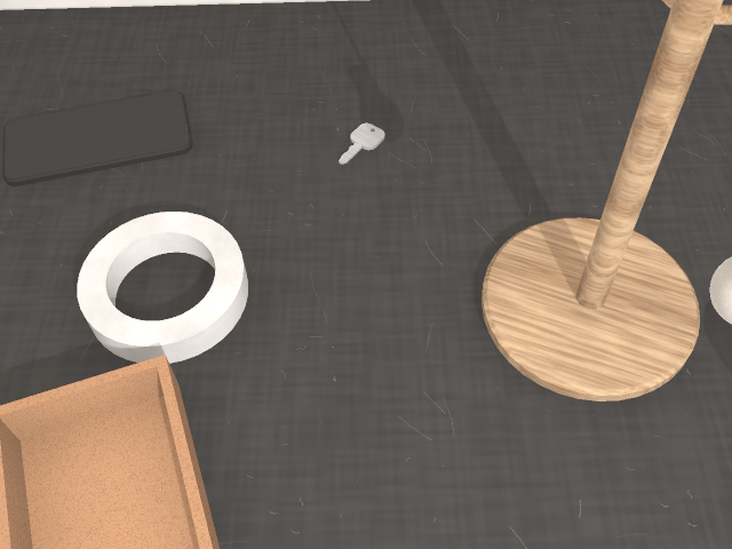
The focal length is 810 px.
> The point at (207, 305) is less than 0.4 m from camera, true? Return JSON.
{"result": false}
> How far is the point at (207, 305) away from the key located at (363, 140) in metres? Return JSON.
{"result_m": 0.205}
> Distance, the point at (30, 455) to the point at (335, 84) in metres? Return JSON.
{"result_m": 0.392}
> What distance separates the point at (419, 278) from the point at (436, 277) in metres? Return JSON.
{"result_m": 0.012}
